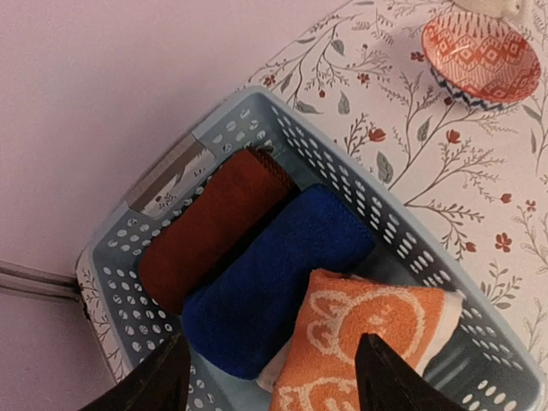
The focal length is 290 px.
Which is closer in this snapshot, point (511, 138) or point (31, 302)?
point (511, 138)

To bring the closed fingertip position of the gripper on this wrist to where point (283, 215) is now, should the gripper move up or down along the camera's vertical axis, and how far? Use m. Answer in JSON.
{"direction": "up", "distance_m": 0.043}

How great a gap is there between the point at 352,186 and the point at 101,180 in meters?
0.28

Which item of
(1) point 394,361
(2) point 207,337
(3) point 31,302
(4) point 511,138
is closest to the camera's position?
(1) point 394,361

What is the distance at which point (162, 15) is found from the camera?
0.22 metres

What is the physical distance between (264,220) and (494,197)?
7.78 inches

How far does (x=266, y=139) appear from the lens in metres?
0.26

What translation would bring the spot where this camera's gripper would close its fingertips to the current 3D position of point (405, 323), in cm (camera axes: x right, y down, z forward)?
(6.9, 1.1, 3.7)

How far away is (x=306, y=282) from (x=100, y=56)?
10.15 inches

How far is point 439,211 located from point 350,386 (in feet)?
0.51

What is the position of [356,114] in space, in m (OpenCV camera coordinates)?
(0.084, -0.086, 0.272)

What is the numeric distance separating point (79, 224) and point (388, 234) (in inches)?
13.94

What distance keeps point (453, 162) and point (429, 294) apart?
0.15 m

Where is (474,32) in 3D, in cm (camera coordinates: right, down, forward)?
(20.8, -17.3, 21.3)

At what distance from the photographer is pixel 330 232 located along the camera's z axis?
0.18m

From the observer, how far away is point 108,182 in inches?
12.37

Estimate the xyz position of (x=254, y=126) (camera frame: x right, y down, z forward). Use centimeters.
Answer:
(-1.4, -6.3, 24.0)

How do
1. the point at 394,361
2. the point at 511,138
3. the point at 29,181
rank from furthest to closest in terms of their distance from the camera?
1. the point at 29,181
2. the point at 511,138
3. the point at 394,361

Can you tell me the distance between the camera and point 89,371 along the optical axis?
0.29 meters

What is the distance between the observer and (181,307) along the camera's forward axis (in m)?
0.22

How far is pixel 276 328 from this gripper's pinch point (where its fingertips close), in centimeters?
9.0

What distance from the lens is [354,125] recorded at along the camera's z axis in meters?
0.27

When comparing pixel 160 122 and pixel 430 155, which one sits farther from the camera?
pixel 160 122

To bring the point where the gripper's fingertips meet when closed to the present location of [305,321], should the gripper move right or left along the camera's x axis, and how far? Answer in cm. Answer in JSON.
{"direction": "right", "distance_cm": 1.9}

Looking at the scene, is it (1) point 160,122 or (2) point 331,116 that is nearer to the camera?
(2) point 331,116

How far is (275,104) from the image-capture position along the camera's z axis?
0.20m

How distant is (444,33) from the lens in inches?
8.78
